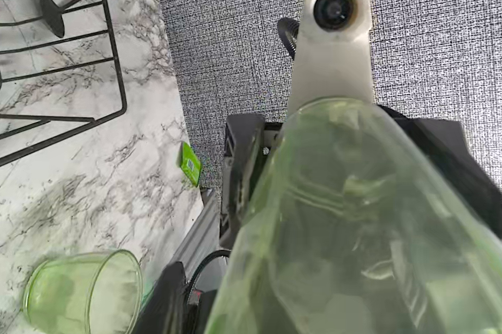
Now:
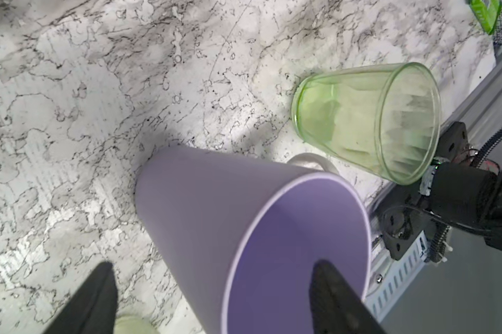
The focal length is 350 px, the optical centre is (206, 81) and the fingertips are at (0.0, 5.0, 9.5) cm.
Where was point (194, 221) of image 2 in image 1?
out of view
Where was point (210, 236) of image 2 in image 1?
out of view
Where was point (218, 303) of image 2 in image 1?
out of view
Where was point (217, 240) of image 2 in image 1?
out of view
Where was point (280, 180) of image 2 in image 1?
out of view
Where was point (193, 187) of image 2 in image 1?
out of view
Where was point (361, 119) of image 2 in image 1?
[76, 308]
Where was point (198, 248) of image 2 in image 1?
out of view
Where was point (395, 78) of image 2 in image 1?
[102, 268]
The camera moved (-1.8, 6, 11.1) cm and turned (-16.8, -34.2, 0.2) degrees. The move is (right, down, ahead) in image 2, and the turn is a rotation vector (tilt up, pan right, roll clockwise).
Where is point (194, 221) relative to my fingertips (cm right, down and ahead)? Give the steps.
Same point in image 1: out of view, so can't triangulate
Estimated depth ≈ 15.4 cm
Right of the camera ≈ -0.5 cm
Down from the camera ≈ 5.8 cm
Offset = (right, down, depth) − fingertips = (-0.5, 5.8, 15.4) − (0.0, 5.0, 9.5) = (-0.5, 0.8, 5.9) cm
Between the fingers? no
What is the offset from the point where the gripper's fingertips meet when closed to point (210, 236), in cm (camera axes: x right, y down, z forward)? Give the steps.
Same point in image 1: out of view, so can't triangulate
Estimated depth ≈ 13.9 cm
Right of the camera ≈ 0.1 cm
Down from the camera ≈ 5.8 cm
Offset = (right, down, depth) − fingertips = (0.1, 5.8, 13.9) − (0.0, 5.0, 9.5) = (0.1, 0.8, 4.4) cm
Between the fingers? no
